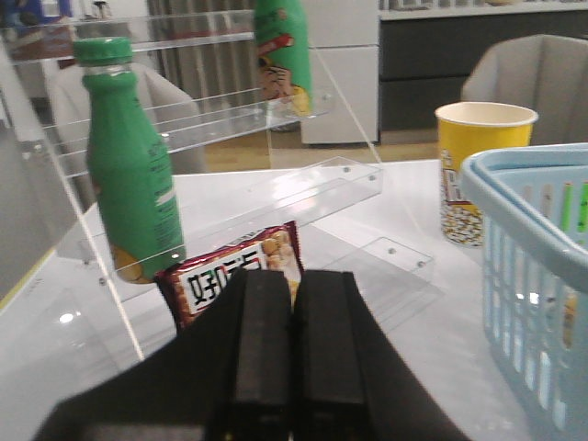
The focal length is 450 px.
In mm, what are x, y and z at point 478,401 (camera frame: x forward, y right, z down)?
(389, 157, 172)

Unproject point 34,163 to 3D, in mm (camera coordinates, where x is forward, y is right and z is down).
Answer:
(467, -268, -37)

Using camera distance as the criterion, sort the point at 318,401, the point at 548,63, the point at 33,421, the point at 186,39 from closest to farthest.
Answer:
the point at 318,401
the point at 33,421
the point at 186,39
the point at 548,63

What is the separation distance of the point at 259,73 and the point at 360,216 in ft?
0.931

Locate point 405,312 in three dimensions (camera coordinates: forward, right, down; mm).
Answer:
(506, 124, 126)

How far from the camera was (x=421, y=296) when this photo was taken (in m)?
0.533

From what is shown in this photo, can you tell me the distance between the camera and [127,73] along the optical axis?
34.7cm

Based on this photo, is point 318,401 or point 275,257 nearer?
point 318,401

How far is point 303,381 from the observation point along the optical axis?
0.073 metres

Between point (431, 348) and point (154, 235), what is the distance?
0.289 metres

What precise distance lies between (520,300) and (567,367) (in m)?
0.061

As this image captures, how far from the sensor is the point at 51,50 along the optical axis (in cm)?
43.7

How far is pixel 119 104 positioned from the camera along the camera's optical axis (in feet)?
1.144

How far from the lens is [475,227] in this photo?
0.611 meters

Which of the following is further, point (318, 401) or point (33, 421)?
point (33, 421)

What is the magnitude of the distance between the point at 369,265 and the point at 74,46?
422 millimetres

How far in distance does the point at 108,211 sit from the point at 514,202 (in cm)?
31.3

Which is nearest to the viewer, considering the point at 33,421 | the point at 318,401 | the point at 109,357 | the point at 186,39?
the point at 318,401

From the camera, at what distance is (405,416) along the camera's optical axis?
6.7 cm

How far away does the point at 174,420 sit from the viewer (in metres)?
0.060

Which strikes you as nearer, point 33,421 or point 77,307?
point 33,421

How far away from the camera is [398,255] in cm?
61.3

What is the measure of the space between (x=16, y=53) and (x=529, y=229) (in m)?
0.458
